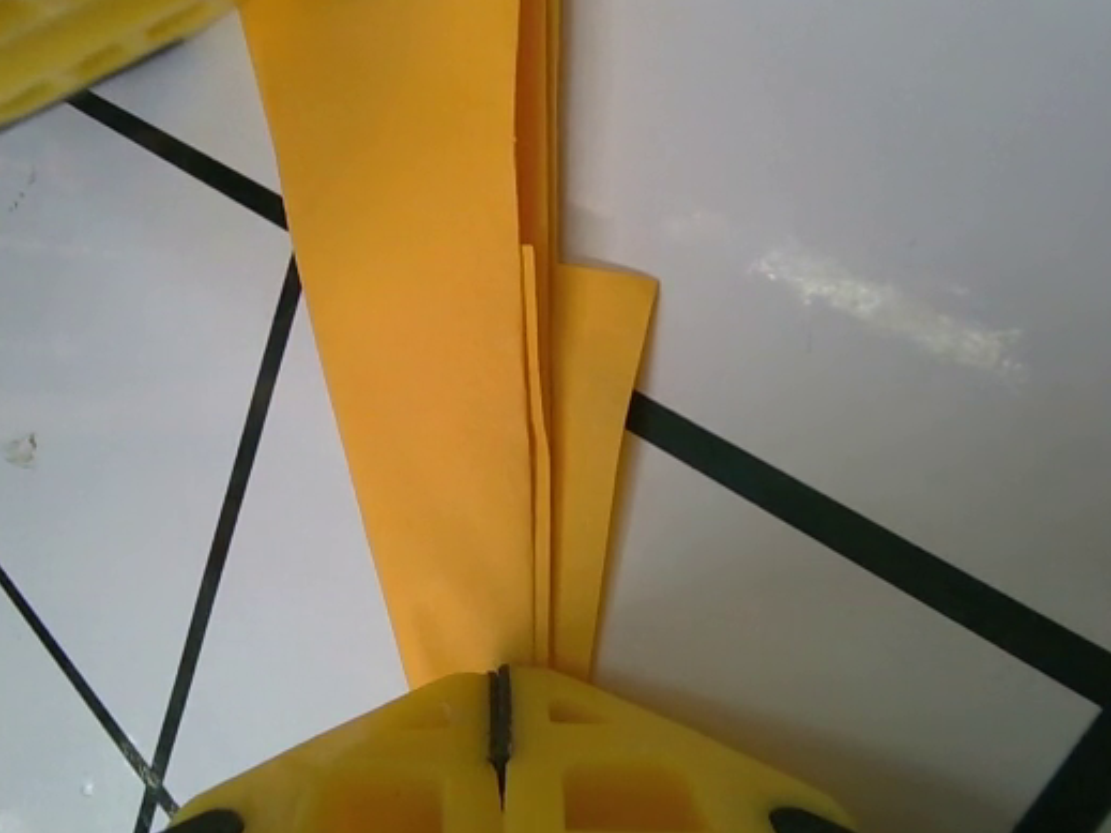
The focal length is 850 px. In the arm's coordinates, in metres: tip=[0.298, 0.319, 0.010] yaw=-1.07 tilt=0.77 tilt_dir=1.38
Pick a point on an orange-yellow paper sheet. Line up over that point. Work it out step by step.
Orange-yellow paper sheet: at (403, 46)
Where the gripper would land: (522, 712)
Gap right in the picture: about -0.011 m
Gap up in the picture: about 0.077 m
Picture right, in the arm's axes = (cos(yaw), sin(yaw)) = (cos(-1.07), sin(-1.07)) = (0.480, -0.877)
Picture up, in the arm's axes = (-sin(yaw), cos(yaw)) = (0.877, 0.480)
Move = gap right * picture right + gap up * picture up = -0.011 * (0.480, -0.877) + 0.077 * (0.877, 0.480) = (0.062, 0.047) m
New position = tip + move = (0.298, 0.319) + (0.062, 0.047) = (0.360, 0.366) m
Length of the move = sqrt(0.062^2 + 0.047^2) = 0.078 m
Lined up to begin with (within 0.02 m)? 0.078 >= 0.02, so no
